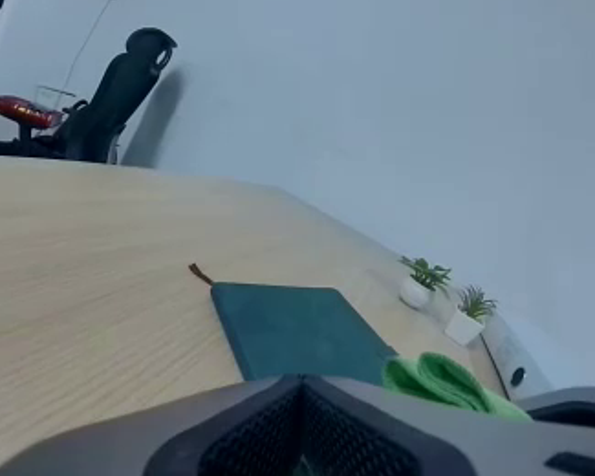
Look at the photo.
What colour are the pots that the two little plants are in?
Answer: White
Find the real distance, not the image one, between the spot at pixel [119, 96] and the cloth at pixel [451, 381].
Answer: About 1404 mm, straight-line.
Tell me the distance from the camera to the spot at pixel [119, 96].
Answer: I'd say 1001 mm.
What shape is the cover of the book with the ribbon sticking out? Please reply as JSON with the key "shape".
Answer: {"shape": "rectangular"}
Is it the case that the spot at [92, 103] lies farther from the camera than the cloth at pixel [451, 381]? Write 1 for yes and 0 for no.
Answer: 1
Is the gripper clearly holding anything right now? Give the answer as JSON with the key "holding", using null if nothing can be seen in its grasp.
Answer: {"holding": null}
